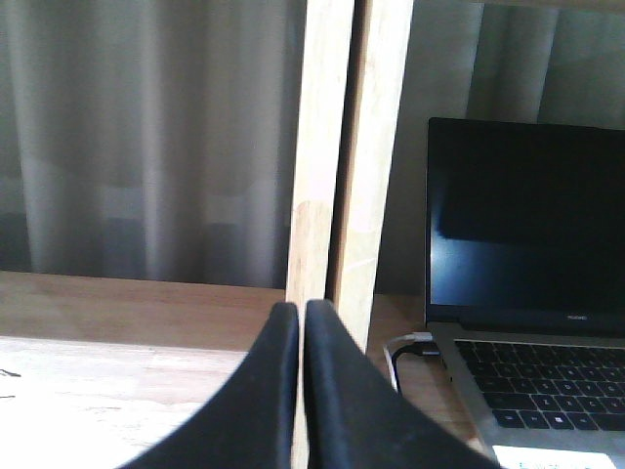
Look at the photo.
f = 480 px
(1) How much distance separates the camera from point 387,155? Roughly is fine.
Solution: 9 in.
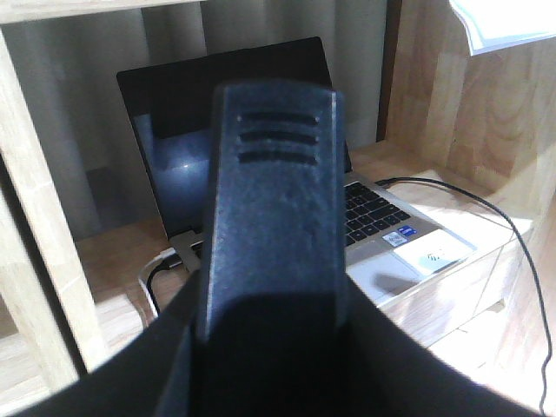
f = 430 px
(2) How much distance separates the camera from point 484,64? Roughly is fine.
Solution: 24 in.
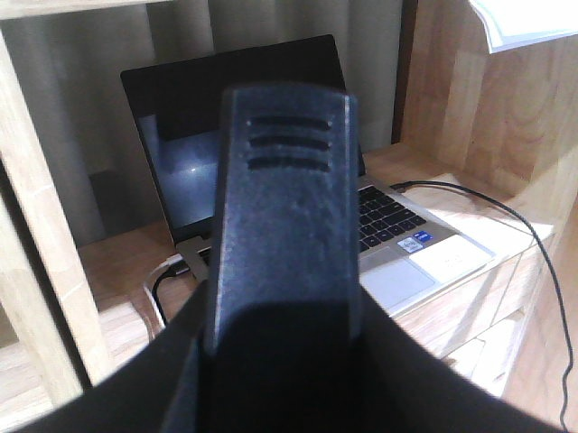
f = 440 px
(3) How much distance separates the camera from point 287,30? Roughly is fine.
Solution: 27 in.
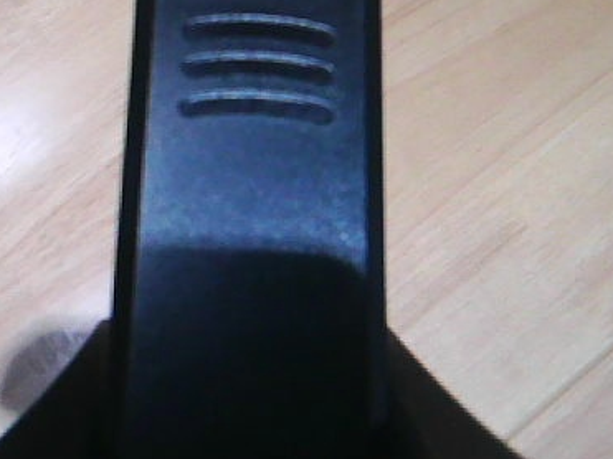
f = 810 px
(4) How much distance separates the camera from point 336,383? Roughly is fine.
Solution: 3 in.
